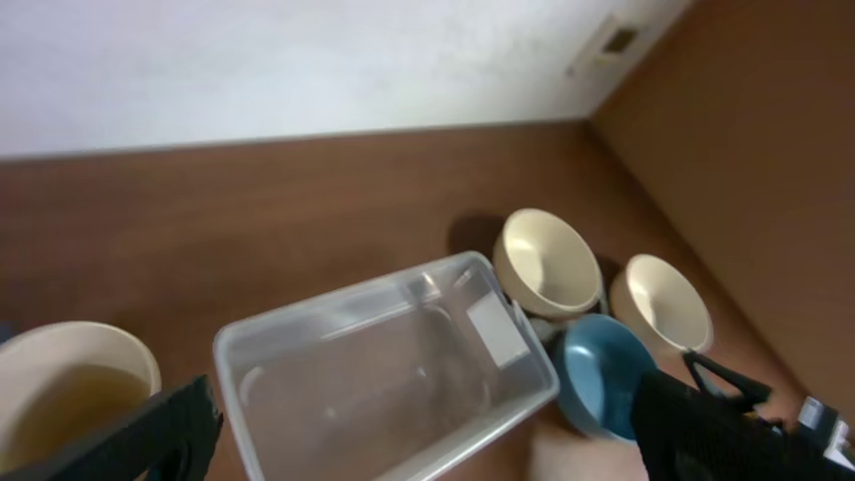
The remaining forward travel before the fingers are even with the cup @ (78, 368) is 16.4 centimetres.
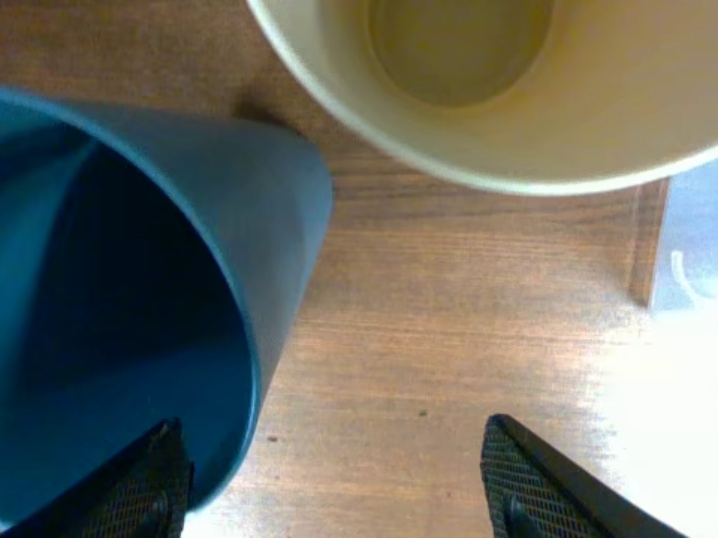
The remaining forward travel before the fingers are even with the blue cup @ (91, 233) is 8.0 centimetres.
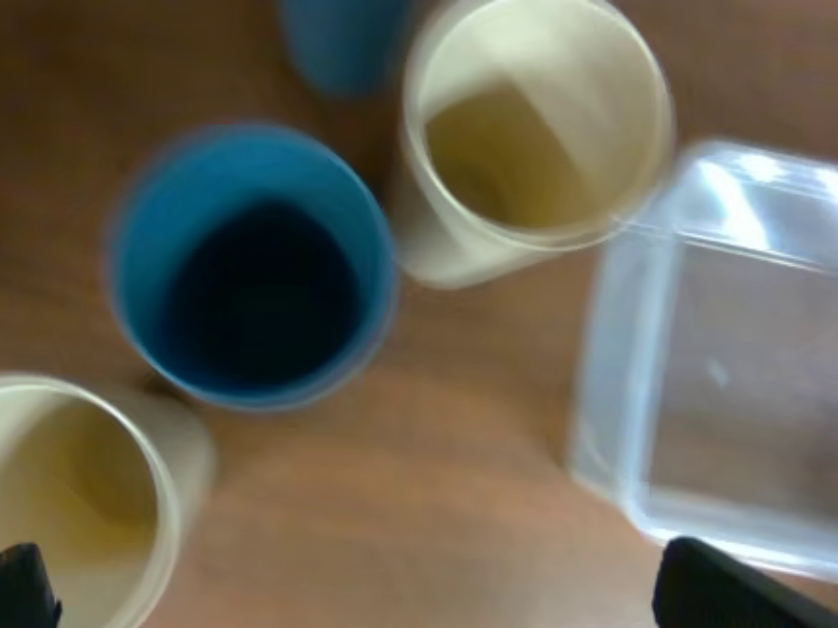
The remaining forward travel before the fingers are even with the blue cup @ (345, 32) is 35.4 centimetres.
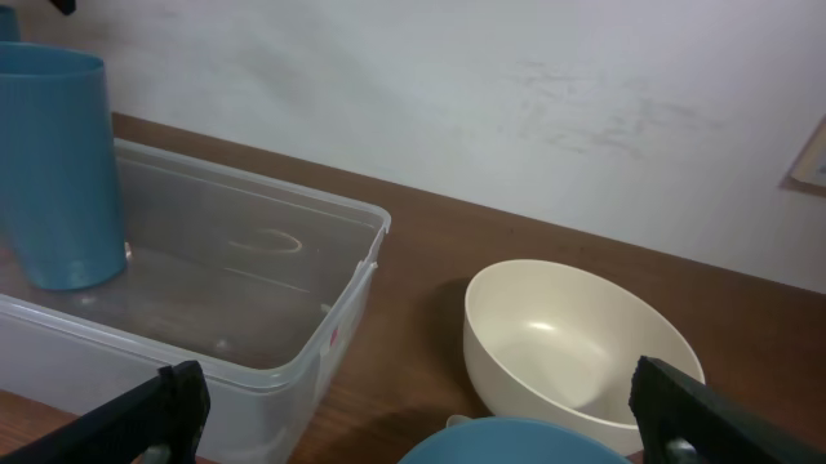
The remaining forward travel before the fingers are even with the blue cup @ (61, 214) is 19.8 centimetres.
